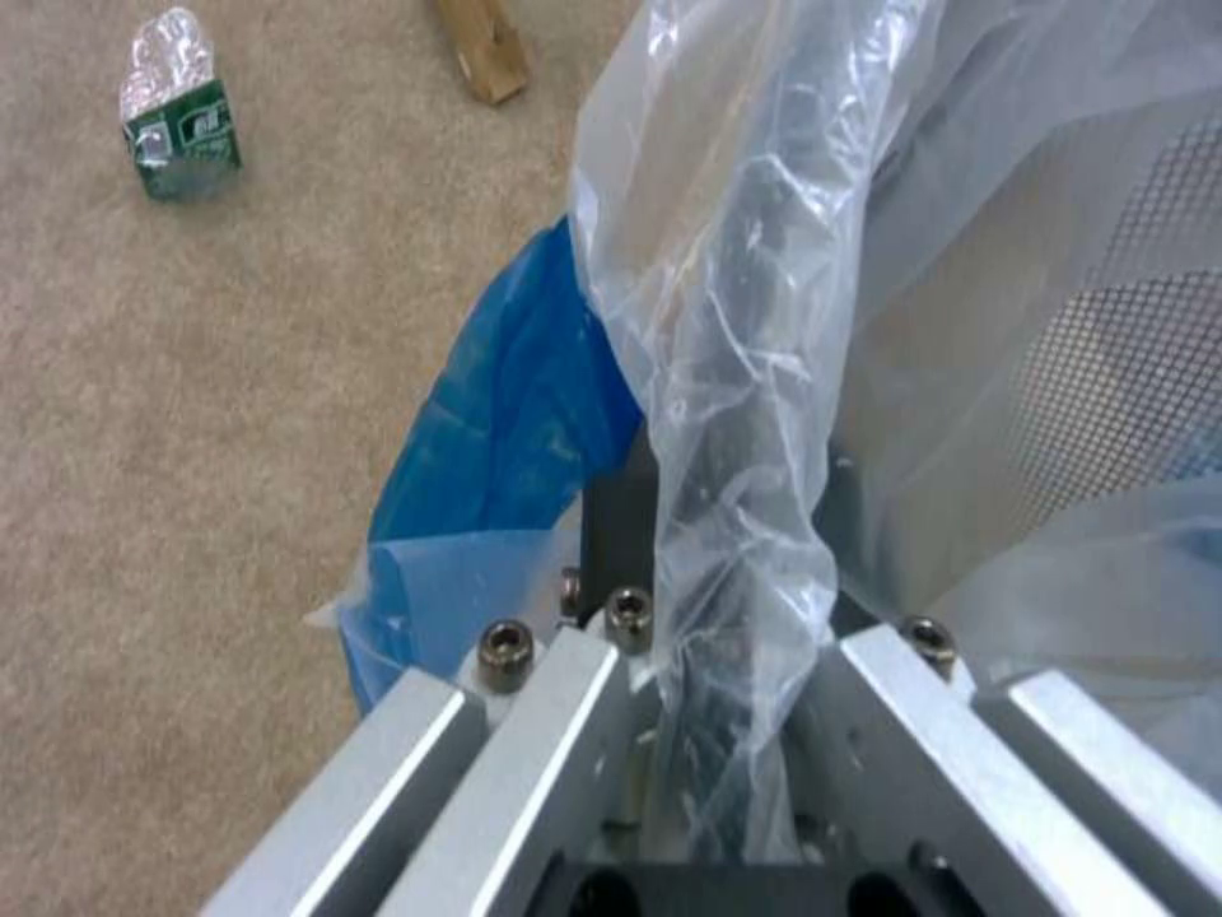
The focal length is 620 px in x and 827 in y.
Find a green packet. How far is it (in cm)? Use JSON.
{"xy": [185, 142], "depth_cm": 50.2}
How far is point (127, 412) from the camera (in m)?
0.456
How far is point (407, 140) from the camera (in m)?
0.577
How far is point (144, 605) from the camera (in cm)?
41.1
